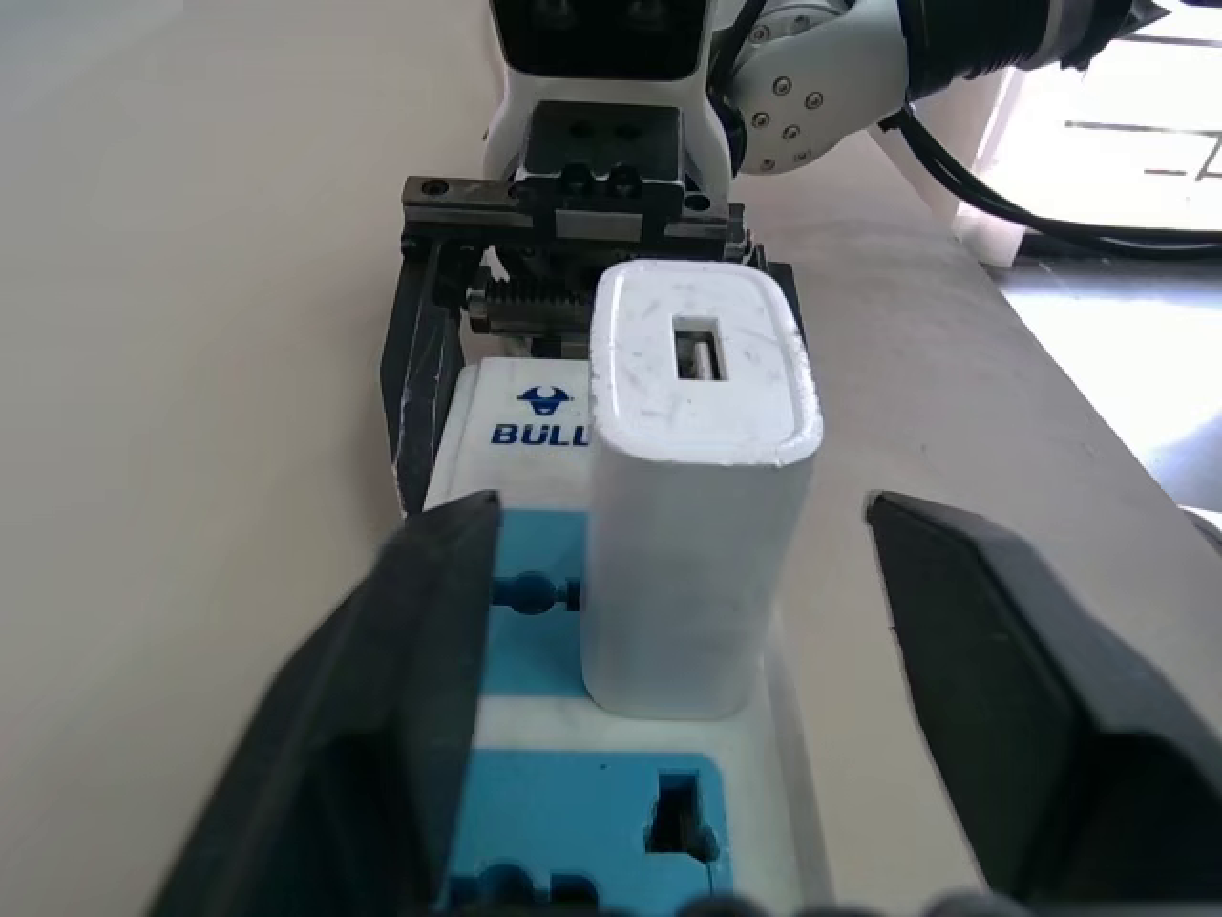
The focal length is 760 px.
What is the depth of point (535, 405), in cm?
15.8
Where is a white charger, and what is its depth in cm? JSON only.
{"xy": [697, 507], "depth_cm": 8.3}
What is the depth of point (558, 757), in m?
0.10
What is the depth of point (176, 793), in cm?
13.5
